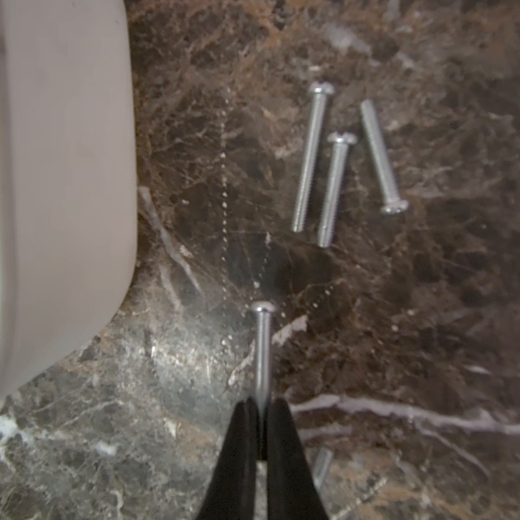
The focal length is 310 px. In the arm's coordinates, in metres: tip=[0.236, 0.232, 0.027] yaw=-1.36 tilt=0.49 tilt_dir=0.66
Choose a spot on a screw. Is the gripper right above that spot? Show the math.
Screw: pixel (321, 89)
Where the gripper would land: (267, 392)
Gap right in the picture ≈ 0.018 m
Gap up in the picture ≈ 0.093 m
Picture right, in the arm's axes = (cos(yaw), sin(yaw)) = (cos(-1.36), sin(-1.36)) = (0.209, -0.978)
Picture up, in the arm's axes = (-sin(yaw), cos(yaw)) = (0.978, 0.209)
Move = gap right × picture right + gap up × picture up = 0.018 × (0.209, -0.978) + 0.093 × (0.978, 0.209) = (0.095, 0.002) m
Target = tip + move = (0.236, 0.232) + (0.095, 0.002) = (0.331, 0.234) m
Length of the move = √(0.095² + 0.002²) = 0.095 m
Lined up (within 0.02 m)? 0.095 ≥ 0.02, so no
